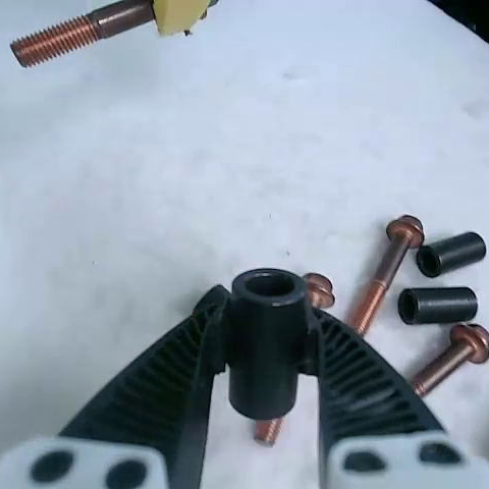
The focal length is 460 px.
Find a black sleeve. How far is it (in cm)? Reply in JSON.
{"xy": [266, 351], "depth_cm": 11.9}
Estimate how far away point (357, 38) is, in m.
0.38
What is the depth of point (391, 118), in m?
0.33
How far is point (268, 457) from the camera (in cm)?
18.3
